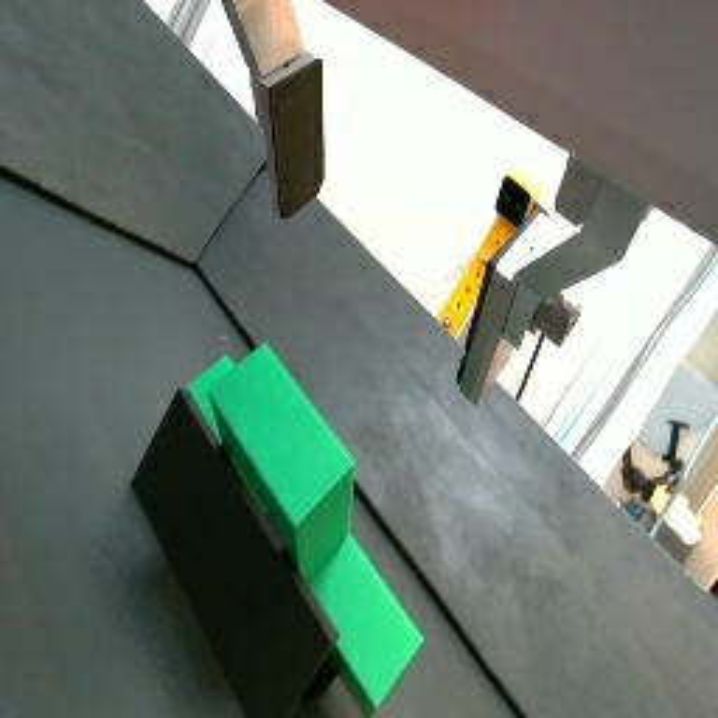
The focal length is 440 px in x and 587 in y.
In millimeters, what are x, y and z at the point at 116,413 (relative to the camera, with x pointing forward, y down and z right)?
(259, 23, -139)

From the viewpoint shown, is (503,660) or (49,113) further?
(49,113)

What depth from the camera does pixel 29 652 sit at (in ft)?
0.48

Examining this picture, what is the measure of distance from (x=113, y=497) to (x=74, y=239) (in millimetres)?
241

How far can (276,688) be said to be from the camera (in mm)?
179

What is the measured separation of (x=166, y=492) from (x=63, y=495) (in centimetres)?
4.4

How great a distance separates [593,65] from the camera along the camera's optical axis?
0.189 feet

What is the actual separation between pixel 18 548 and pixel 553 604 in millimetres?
393

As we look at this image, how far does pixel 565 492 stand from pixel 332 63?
0.63 metres

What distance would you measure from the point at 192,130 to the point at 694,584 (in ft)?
2.15

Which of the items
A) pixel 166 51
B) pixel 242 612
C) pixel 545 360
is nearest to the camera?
pixel 242 612

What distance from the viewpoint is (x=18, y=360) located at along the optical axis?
0.762 ft

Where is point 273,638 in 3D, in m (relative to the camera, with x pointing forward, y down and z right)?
(0.182, 0.086, -0.032)

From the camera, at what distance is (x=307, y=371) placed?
1.591 ft

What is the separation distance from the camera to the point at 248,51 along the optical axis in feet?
0.43

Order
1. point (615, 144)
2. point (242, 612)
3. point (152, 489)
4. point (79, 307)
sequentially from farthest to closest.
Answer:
point (79, 307)
point (152, 489)
point (242, 612)
point (615, 144)

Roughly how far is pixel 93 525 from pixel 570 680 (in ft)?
1.20

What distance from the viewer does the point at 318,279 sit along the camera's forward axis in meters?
0.56

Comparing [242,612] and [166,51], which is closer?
[242,612]

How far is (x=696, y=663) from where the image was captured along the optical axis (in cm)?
37.4

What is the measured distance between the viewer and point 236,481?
202 mm

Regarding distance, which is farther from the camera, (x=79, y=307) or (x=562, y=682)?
(x=562, y=682)

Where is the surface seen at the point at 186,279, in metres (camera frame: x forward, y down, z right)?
(0.512, -0.073, -0.192)
